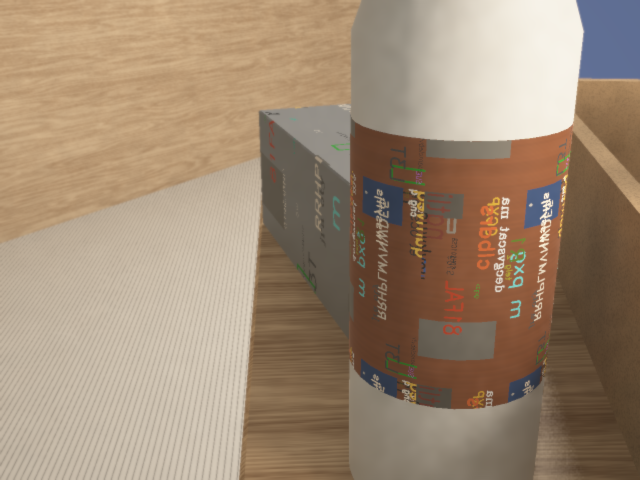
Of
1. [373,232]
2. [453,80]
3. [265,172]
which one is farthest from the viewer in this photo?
[265,172]

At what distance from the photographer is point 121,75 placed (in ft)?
9.926

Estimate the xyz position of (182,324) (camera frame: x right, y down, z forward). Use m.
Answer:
(-0.386, 0.237, 2.135)

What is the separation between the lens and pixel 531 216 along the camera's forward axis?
0.632 feet

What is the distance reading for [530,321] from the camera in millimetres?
206

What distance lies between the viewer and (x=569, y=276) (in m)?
0.361

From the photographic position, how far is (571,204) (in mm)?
362

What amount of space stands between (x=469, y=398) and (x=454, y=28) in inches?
3.86

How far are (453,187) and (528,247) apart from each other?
2.7 centimetres

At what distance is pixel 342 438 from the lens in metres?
0.263

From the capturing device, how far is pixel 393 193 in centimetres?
19.4

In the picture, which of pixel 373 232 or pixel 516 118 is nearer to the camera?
pixel 516 118

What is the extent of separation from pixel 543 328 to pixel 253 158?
362.9cm

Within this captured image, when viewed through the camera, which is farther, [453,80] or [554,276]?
[554,276]

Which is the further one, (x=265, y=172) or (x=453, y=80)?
(x=265, y=172)

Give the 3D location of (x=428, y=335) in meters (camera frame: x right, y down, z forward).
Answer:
(0.029, 0.025, 0.202)

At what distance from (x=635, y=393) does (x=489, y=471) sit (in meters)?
0.066

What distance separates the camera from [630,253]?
0.262 meters

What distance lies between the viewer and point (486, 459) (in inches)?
8.50

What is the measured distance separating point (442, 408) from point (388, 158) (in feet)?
0.233

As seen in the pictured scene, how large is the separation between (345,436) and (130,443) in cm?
146.7

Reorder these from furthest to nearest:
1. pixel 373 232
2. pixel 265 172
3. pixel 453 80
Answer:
pixel 265 172 > pixel 373 232 > pixel 453 80

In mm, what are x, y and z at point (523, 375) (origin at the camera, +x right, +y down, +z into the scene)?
(56, 38, 211)
